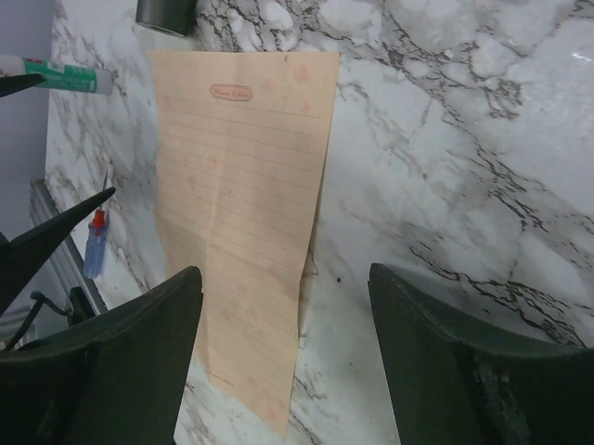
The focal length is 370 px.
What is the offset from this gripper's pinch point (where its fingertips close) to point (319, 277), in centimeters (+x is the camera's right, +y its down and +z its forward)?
(1.5, 0.6, 2.6)

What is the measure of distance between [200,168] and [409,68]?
143mm

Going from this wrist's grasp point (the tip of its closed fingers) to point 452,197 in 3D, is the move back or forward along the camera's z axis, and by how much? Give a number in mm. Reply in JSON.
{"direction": "back", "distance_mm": 22}

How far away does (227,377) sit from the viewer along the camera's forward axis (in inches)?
9.59

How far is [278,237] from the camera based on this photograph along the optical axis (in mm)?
190

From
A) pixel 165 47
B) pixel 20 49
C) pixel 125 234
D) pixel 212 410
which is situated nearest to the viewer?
pixel 165 47

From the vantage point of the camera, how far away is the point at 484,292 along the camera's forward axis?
12.4 cm

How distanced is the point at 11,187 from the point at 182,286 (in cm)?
54.1

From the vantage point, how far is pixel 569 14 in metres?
0.099

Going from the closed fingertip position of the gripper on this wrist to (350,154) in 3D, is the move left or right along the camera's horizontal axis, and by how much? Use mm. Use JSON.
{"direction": "right", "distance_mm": 27}

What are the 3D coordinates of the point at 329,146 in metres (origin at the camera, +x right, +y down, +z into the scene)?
(0.013, -0.035, 0.159)

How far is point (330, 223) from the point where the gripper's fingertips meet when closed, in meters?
0.033

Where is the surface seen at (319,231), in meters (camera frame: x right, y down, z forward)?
(0.009, 0.003, 0.170)

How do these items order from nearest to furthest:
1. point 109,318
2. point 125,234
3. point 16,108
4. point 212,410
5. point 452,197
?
point 109,318 → point 452,197 → point 212,410 → point 125,234 → point 16,108

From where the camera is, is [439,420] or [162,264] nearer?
[439,420]

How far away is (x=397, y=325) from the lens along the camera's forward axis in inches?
4.11

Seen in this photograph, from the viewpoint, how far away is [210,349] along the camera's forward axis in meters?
0.253

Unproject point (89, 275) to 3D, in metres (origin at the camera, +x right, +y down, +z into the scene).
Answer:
(-0.219, 0.053, 0.375)

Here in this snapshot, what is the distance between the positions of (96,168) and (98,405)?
33.3cm

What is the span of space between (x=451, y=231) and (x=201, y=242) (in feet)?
0.535

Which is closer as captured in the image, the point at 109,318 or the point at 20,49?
the point at 109,318

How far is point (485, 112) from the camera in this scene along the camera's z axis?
4.57 inches

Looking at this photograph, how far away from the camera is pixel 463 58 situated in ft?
0.387

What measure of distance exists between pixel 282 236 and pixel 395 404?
100 millimetres

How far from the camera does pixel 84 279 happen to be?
1.419ft

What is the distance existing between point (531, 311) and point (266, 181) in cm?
12.8

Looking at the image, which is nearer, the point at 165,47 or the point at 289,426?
the point at 289,426
